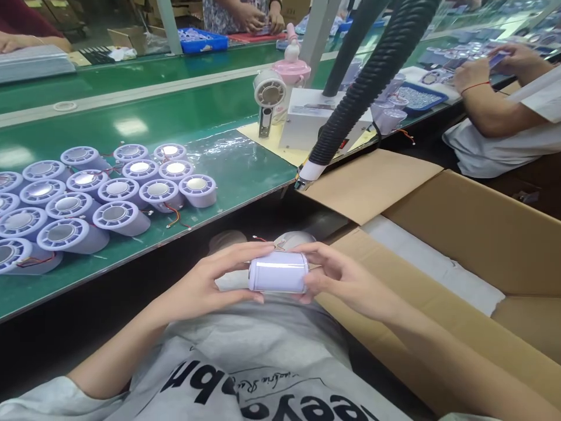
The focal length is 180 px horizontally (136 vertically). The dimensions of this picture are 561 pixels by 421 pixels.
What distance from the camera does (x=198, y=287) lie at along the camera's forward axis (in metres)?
0.171

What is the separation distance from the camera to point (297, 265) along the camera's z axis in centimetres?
19.1

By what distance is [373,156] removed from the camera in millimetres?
561

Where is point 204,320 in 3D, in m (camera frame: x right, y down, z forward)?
(-0.141, 0.273, 0.320)

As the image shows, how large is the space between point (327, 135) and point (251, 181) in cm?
18.6

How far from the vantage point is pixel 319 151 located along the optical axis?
23.4cm

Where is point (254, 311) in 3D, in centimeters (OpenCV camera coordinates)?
(-5.6, 27.9, 37.6)

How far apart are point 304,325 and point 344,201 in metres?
0.343

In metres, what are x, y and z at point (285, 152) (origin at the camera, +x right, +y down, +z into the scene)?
(0.008, -0.179, 0.436)

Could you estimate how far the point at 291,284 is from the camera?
0.185m

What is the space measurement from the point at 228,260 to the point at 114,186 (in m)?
0.241

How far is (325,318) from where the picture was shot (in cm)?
39.9

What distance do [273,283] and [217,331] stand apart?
0.753 ft

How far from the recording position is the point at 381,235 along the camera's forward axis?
0.735m

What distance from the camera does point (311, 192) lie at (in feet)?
1.419

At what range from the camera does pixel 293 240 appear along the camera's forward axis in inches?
21.40
